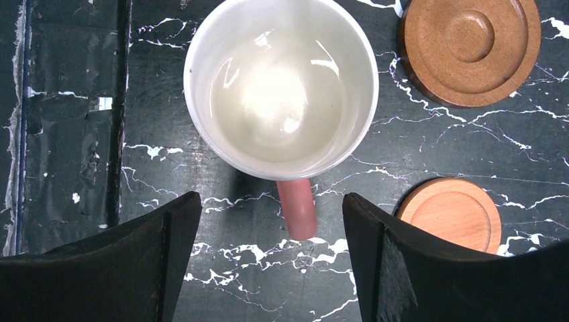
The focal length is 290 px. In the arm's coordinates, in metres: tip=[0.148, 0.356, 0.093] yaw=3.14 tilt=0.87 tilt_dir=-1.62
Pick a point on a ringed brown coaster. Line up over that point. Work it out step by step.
Ringed brown coaster: pixel (469, 40)
Going straight down, the gripper lands at: (267, 186)
Offset right in the picture ≈ 0.159 m
Offset up in the picture ≈ 0.113 m
Picture right, in the arm's axes = (cos(yaw), sin(yaw)) = (cos(3.14), sin(3.14)) = (-1.000, 0.002)
Picture up, in the arm's axes = (-sin(yaw), cos(yaw)) = (-0.002, -1.000)
Move = offset right × picture right + offset up × picture up = 0.159 × (-1.000, 0.002) + 0.113 × (-0.002, -1.000) = (-0.159, -0.113) m
Goal = tip + move = (0.148, 0.356) + (-0.159, -0.113) = (-0.011, 0.243) m
Distance to move = √((-0.159)² + (-0.113)²) = 0.195 m
Already lined up (within 0.02 m)? 0.195 ≥ 0.02, so no
